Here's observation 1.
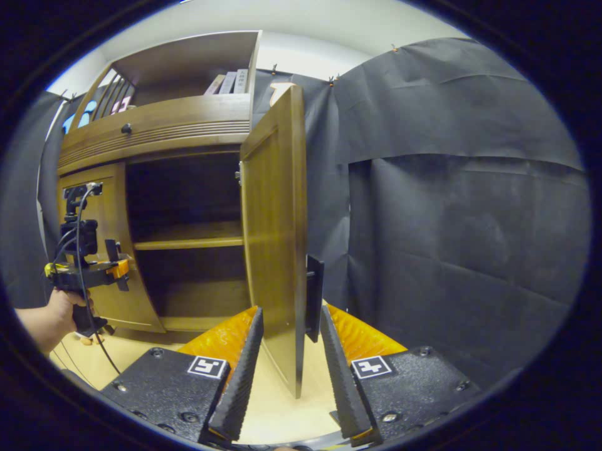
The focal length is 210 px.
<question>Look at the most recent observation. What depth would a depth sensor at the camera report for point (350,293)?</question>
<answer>1154 millimeters or so.</answer>
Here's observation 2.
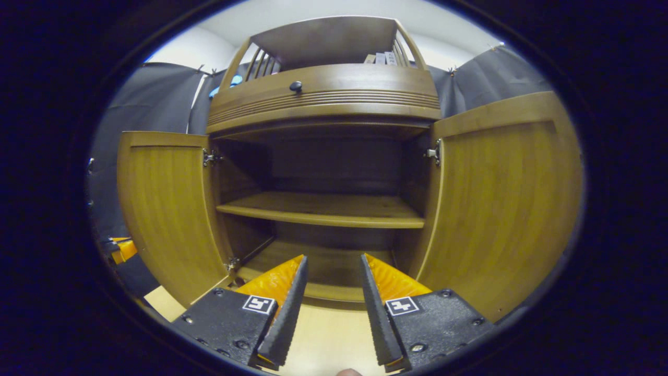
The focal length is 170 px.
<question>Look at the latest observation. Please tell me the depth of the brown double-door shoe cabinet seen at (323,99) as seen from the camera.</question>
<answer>270 millimeters from the camera.</answer>
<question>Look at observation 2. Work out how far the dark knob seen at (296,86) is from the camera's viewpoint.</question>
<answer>Maybe 259 millimeters.</answer>
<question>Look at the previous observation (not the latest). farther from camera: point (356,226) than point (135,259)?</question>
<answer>yes</answer>
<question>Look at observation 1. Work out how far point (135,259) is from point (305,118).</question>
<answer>About 1141 millimeters, straight-line.</answer>
